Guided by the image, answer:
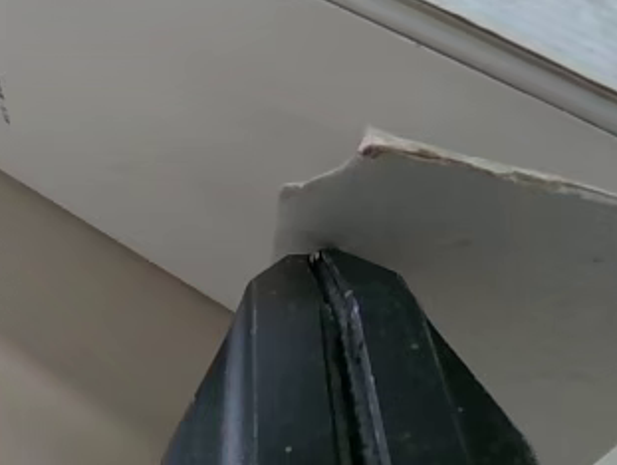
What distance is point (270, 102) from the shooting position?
105 mm

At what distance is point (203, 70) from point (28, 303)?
6.9 cm

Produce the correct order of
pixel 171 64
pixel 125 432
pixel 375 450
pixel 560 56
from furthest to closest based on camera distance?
pixel 125 432 > pixel 171 64 > pixel 560 56 > pixel 375 450

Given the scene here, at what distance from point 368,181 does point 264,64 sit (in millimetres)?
22

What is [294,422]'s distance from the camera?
0.06 m

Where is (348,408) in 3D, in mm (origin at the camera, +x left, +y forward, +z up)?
(-3, 67, -15)

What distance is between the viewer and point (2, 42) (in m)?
0.13

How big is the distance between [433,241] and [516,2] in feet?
0.10

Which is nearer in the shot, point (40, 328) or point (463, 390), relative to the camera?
point (463, 390)

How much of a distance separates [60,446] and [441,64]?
9.3 cm

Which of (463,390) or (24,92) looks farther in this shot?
(24,92)

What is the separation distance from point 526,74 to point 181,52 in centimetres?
4.8

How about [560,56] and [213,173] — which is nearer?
[560,56]

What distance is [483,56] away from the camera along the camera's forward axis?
86mm

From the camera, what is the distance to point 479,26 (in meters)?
0.09

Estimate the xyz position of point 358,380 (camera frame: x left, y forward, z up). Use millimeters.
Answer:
(-4, 70, -13)

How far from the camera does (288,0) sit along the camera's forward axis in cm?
9.3

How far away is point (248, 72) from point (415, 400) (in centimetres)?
5.4

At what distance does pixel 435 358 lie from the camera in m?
0.07

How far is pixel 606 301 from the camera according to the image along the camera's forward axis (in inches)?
3.75

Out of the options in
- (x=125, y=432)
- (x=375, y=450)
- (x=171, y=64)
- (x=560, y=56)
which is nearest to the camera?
(x=375, y=450)

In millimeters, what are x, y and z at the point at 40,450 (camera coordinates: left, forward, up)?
(47, 135, -38)

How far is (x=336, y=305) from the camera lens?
8.6cm
